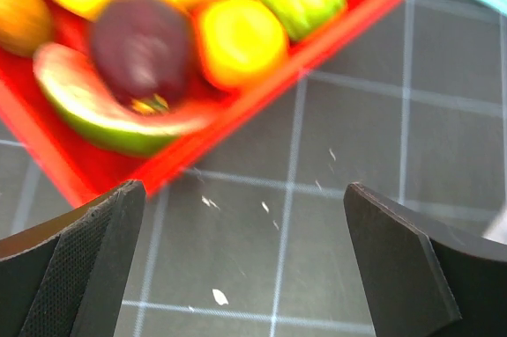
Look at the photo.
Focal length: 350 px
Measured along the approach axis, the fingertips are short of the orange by fourteen centimetres.
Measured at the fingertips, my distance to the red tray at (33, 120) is fourteen centimetres.
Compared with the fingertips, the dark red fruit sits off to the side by six centimetres to the left.
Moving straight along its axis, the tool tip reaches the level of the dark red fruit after eleven centimetres.
